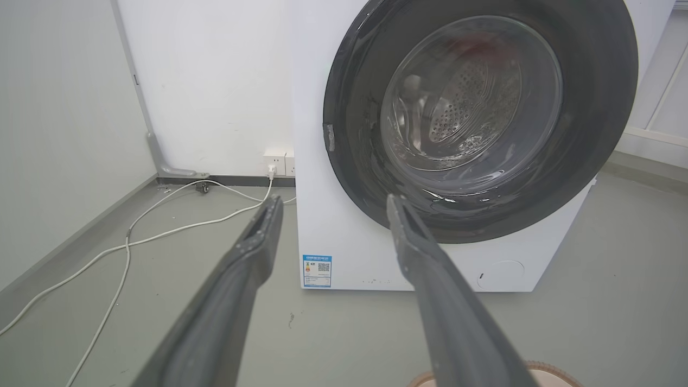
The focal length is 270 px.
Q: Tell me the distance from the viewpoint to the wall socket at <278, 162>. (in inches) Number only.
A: 47.4
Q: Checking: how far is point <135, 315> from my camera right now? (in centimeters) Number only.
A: 66.8
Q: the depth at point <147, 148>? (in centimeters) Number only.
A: 110.6
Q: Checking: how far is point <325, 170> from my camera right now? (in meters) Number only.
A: 0.523
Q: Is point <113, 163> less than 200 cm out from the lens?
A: yes
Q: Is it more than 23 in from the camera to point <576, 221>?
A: yes
